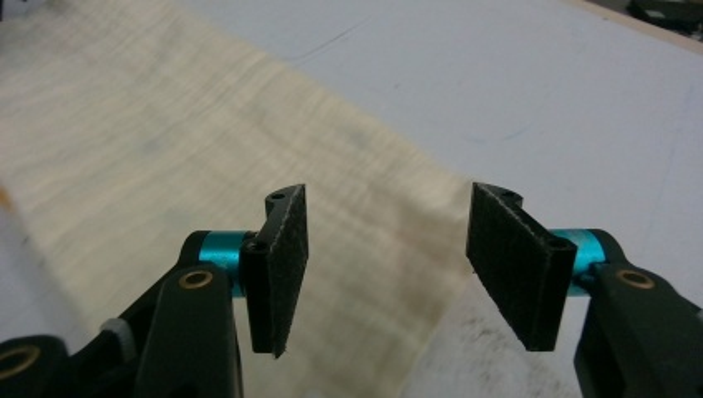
Depth ordering question: the surface at x=355, y=213 in front of the surface at x=599, y=121 relative to the camera?
Yes.
How far off is the surface at x=355, y=213 from the surface at x=655, y=287? Measure in centimeters. Number only.
11.1
Which lies at the greater depth: the surface at x=667, y=95 or the surface at x=383, y=158?
surface at x=667, y=95
what is distance of the surface at x=655, y=287 to the camera
Measure in centimeters. Number only.
6.3
